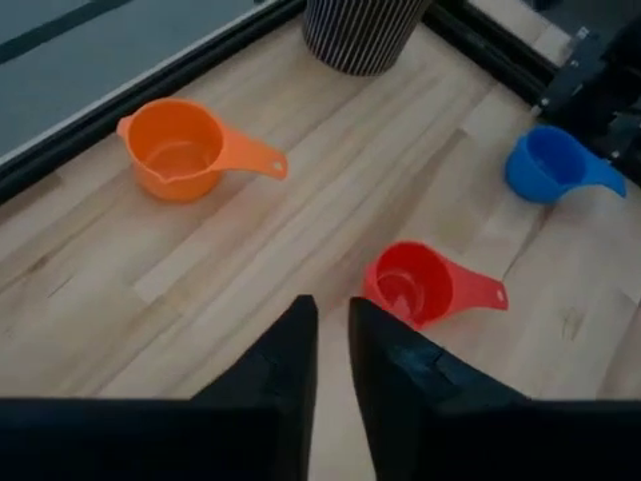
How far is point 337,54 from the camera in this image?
19.92 inches

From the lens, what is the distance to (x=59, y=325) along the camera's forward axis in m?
0.333

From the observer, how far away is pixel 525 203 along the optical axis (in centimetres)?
51.1

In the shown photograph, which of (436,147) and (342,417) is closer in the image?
(342,417)

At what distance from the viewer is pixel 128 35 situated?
5.048 feet

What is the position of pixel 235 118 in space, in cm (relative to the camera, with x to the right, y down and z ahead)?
(-9.0, -13.0, 45.7)

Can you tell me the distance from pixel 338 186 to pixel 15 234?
0.984 ft

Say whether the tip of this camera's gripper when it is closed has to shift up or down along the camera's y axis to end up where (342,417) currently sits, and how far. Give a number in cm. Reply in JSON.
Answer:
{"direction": "down", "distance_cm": 12.7}

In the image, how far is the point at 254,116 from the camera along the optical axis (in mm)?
464

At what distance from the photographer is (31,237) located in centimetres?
35.4

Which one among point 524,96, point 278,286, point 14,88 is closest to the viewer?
point 278,286

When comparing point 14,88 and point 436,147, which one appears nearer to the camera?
point 436,147

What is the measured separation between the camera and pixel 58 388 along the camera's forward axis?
0.315m

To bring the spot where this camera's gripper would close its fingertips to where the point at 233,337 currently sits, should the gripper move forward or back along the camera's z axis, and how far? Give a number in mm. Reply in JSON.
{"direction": "forward", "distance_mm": 254}

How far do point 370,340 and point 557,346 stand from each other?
17.01 inches

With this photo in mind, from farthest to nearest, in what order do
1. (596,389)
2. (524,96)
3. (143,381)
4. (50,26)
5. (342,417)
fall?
(50,26), (524,96), (596,389), (342,417), (143,381)

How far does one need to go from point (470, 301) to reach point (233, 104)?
12.28 inches

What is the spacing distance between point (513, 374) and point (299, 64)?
40.6cm

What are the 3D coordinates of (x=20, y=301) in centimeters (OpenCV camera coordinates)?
(-24.0, 4.9, 33.2)

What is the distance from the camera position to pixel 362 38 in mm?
483

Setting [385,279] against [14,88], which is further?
[14,88]

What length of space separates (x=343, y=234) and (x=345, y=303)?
7.1 centimetres

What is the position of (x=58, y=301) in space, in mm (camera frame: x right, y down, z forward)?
(-214, 49, 339)

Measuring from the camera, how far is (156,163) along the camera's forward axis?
0.408 metres

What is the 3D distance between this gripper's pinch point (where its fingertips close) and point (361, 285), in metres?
0.308

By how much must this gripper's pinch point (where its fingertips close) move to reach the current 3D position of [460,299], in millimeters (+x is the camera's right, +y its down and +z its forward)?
(116, 32, 272)

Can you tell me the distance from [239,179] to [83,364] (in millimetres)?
214
